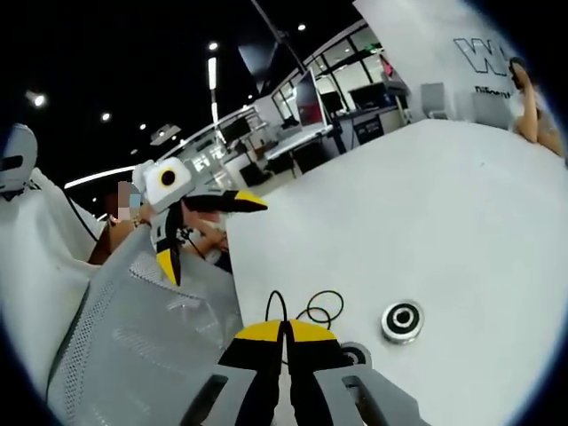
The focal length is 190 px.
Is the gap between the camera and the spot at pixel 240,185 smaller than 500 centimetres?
yes
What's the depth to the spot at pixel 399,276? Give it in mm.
About 182 millimetres.
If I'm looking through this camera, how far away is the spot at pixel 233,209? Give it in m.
I'd estimate 0.262 metres.
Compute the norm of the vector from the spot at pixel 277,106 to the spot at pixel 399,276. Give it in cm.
Approximately 565.9 centimetres.
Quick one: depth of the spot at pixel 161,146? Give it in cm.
It's about 421.1 centimetres away.
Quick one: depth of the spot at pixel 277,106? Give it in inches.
Roughly 180.9 inches from the viewpoint.
